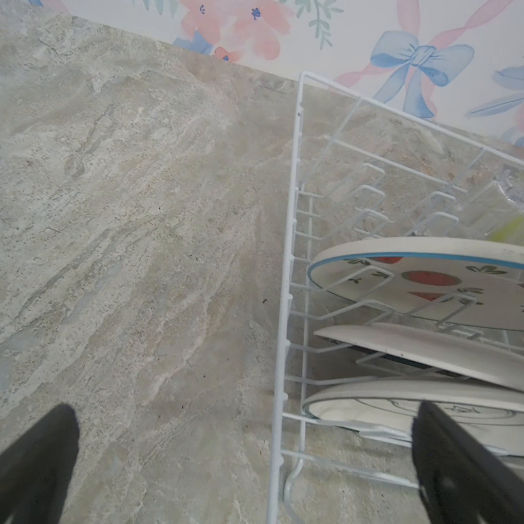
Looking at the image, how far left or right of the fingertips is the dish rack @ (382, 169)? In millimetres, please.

Around 187 millimetres to the right.

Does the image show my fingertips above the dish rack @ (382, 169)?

No.

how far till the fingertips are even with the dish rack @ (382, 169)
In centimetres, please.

That'd be 37.6 centimetres.

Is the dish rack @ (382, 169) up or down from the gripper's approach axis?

Move the gripper down.

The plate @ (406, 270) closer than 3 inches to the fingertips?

No.

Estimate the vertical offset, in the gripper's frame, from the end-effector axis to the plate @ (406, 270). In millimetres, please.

You'd move 59 millimetres down.

